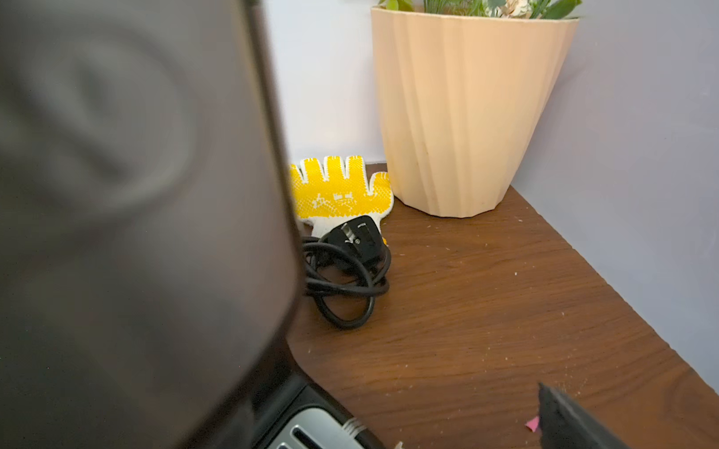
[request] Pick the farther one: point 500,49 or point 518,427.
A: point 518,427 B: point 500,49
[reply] B
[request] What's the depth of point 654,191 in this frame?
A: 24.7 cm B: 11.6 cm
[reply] A
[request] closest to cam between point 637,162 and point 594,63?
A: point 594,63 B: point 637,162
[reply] B
